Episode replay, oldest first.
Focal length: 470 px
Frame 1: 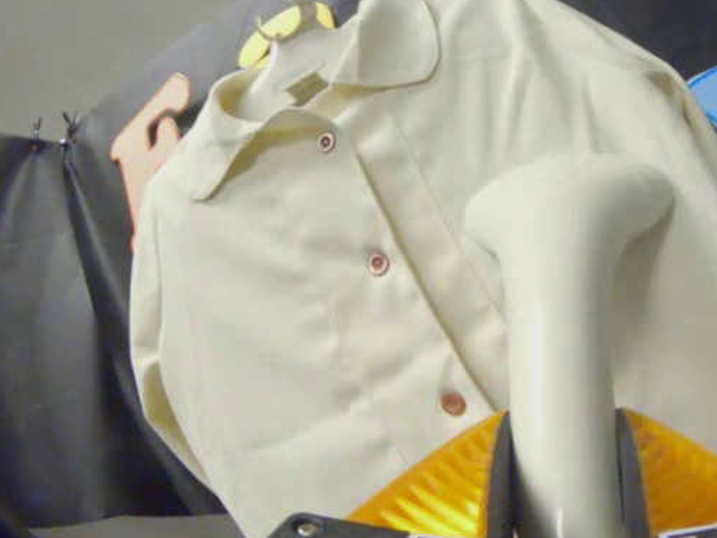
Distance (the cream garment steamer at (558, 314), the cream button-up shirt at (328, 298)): 0.170 m
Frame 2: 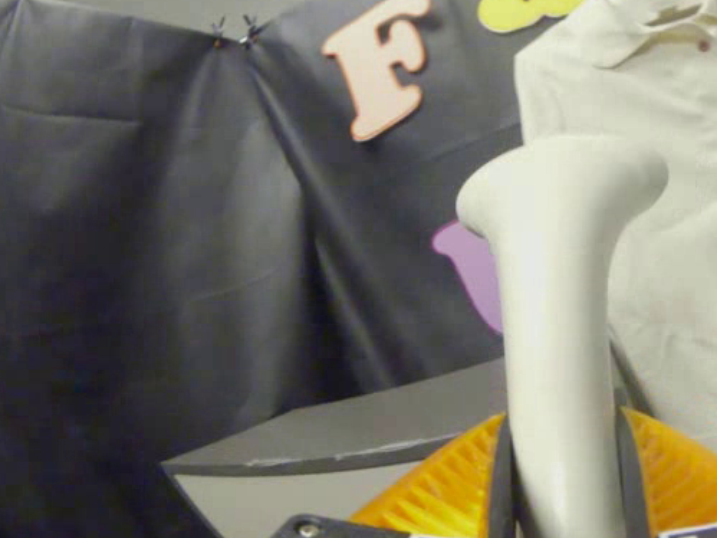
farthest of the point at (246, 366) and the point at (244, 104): The point at (244, 104)
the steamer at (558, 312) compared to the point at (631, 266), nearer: The steamer at (558, 312)
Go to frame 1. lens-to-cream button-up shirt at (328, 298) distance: 0.286 m
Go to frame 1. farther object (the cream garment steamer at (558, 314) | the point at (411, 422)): The point at (411, 422)
